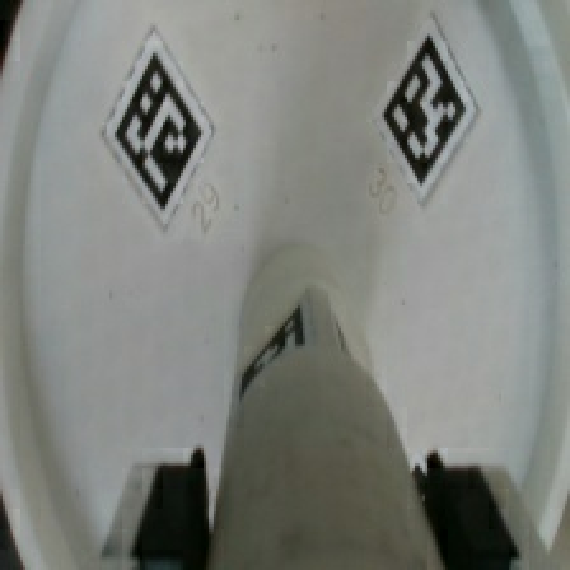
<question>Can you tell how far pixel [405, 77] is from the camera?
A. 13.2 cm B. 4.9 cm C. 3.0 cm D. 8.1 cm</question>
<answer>A</answer>
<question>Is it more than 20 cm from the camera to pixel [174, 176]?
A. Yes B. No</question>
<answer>B</answer>
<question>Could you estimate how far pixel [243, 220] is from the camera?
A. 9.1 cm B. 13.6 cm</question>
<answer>B</answer>
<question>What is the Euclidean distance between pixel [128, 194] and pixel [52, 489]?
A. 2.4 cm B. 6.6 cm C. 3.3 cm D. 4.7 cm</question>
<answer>B</answer>
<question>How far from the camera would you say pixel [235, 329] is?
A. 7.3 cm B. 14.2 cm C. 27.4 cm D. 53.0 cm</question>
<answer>B</answer>
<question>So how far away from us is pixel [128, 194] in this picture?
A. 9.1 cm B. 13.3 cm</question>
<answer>B</answer>
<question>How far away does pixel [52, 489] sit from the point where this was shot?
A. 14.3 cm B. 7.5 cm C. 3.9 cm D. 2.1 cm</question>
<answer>A</answer>
